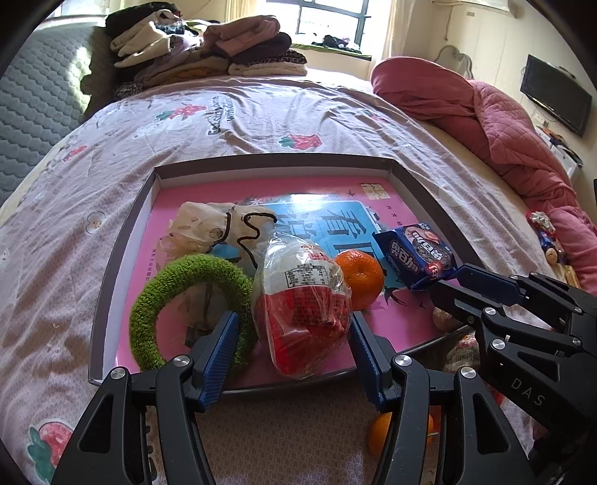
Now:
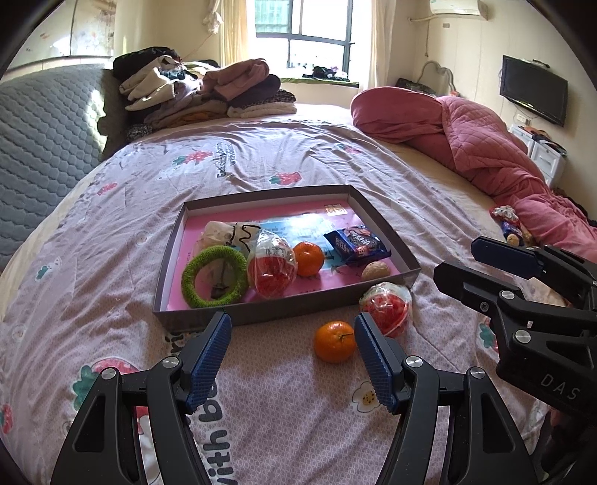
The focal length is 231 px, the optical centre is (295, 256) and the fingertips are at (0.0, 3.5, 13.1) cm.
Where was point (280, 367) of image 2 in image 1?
[312, 475]
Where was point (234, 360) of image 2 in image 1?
[235, 465]
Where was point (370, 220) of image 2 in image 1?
[426, 214]
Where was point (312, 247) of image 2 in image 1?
[368, 264]
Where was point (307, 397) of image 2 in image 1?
out of view
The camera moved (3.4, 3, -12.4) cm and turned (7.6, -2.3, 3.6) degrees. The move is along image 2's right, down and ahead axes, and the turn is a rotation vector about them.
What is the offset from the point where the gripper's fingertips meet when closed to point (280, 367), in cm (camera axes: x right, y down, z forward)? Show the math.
Same point in image 1: (312, 475)
Lens distortion: too large to triangulate
Depth by eye ≈ 19.1 cm
Right of the camera ≈ -1.3 cm
Down from the camera ≈ 10.1 cm
From the fingertips = (right, down, depth) - fingertips = (-1.3, 10.1, 19.1) - (0.0, 3.5, 13.1) = (-1.3, 6.6, 6.0) cm
Is that point where the fingertips would close? no
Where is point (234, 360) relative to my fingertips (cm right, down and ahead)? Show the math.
Same point in image 1: (235, 465)
Lens distortion: too large to triangulate
Depth by eye ≈ 19.3 cm
Right of the camera ≈ -5.6 cm
Down from the camera ≈ 9.6 cm
From the fingertips = (right, down, depth) - fingertips = (-5.6, 9.6, 19.3) - (0.0, 3.5, 13.1) = (-5.6, 6.1, 6.2) cm
Is that point where the fingertips would close? no
